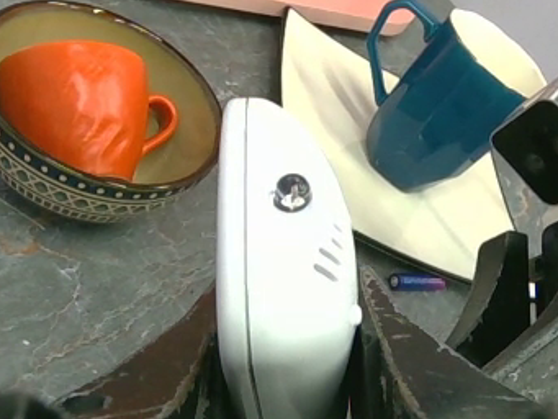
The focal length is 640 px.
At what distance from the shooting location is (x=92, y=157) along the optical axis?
0.872ft

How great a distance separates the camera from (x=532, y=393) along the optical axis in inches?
6.79

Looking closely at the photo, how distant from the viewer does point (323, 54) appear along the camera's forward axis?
19.85 inches

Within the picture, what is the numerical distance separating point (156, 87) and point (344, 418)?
245 mm

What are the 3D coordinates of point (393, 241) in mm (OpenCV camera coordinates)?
(74, 20, 408)

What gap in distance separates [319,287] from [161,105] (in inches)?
9.99

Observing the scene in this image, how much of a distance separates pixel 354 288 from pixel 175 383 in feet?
0.09

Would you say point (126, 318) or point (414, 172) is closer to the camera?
point (126, 318)

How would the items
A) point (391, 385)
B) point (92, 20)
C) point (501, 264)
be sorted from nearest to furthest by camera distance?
point (391, 385), point (501, 264), point (92, 20)

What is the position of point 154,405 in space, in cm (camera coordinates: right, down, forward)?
(-1.5, 2.3, 7.7)

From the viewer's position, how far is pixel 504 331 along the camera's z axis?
0.756 ft

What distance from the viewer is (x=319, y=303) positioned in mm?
85

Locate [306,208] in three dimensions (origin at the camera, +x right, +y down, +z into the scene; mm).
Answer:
(4, 0, 88)

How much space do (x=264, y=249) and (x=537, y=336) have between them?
124 millimetres

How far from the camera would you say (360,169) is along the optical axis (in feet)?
1.47

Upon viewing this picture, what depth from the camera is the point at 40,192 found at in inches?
10.12

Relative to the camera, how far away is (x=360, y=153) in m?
0.46

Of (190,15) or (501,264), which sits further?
(190,15)

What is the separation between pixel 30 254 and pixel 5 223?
1.8 cm

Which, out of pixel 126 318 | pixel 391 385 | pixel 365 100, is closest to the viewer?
pixel 391 385

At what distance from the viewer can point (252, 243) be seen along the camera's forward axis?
0.276 ft

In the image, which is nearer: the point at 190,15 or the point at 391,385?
the point at 391,385

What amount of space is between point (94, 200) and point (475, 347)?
0.15m
